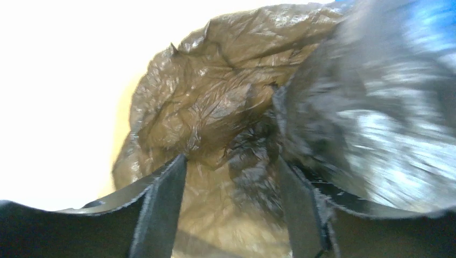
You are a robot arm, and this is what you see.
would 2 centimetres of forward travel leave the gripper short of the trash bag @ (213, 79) Yes
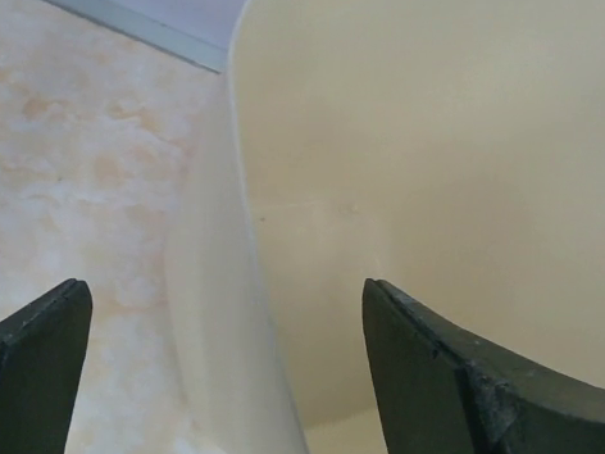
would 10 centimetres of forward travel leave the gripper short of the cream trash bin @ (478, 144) Yes
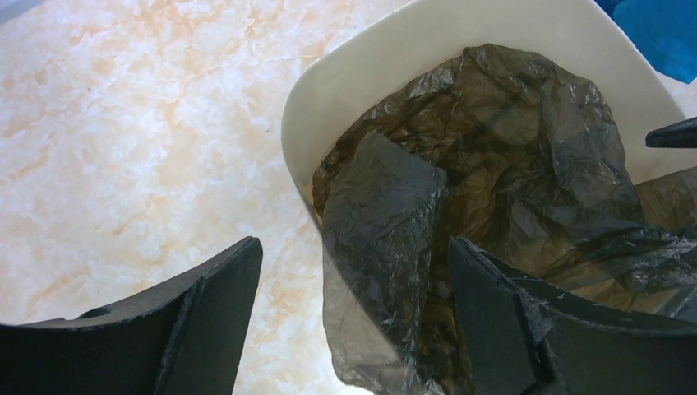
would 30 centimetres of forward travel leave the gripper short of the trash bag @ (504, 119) No
